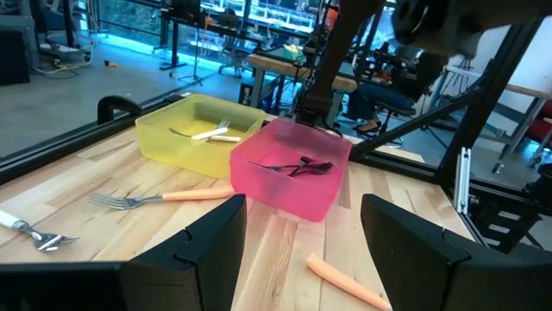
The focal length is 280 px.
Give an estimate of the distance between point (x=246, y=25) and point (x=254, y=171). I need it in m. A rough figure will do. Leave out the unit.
3.99
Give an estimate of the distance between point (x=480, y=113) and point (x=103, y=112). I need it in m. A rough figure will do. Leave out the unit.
0.83
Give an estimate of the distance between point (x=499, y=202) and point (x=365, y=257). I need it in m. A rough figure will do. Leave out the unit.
0.48
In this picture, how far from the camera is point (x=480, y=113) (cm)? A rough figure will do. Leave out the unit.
60
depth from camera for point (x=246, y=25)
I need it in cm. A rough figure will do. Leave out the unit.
393
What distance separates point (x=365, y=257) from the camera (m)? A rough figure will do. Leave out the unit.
0.40
